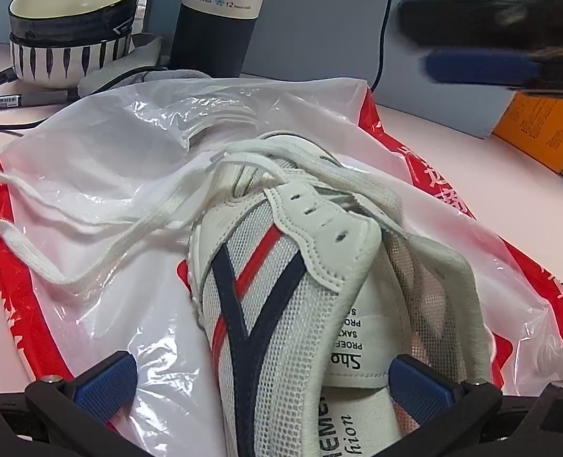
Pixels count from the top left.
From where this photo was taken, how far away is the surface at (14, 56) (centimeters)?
25.1
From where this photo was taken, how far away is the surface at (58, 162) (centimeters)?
19.8
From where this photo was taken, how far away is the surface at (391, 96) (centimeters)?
45.1
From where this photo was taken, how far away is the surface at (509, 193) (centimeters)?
41.7
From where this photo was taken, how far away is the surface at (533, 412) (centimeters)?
6.6
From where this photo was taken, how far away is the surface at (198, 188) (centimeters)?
20.2
